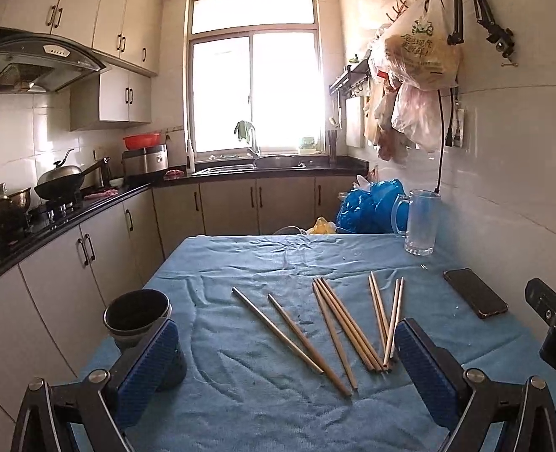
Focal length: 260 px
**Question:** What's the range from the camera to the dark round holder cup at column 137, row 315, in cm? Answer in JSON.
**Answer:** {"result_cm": 26.6}

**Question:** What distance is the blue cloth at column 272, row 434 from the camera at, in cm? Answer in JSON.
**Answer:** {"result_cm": 19.3}

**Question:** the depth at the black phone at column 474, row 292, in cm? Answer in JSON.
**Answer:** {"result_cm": 38.2}

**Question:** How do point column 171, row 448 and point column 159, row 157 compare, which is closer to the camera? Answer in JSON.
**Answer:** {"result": "point column 171, row 448"}

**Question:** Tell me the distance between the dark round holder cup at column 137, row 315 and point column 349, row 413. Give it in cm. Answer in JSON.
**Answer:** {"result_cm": 26.7}

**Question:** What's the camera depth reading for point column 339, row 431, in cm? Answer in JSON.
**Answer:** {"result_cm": 19.2}

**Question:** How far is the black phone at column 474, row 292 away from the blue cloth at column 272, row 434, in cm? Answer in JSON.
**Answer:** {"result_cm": 43.9}

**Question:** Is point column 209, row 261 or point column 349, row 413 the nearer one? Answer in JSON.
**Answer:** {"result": "point column 349, row 413"}

